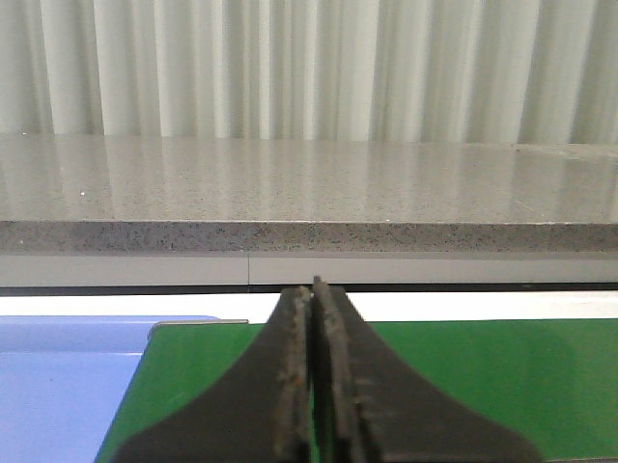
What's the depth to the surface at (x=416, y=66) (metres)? The depth is 1.004 m.
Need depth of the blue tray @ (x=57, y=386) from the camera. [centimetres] Around 41.1 cm.
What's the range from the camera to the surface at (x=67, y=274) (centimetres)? It's about 57.5 cm away.
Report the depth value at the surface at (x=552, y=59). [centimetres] Depth: 102.7 cm.
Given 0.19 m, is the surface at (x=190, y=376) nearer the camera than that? no
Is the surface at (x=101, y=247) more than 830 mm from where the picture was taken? no
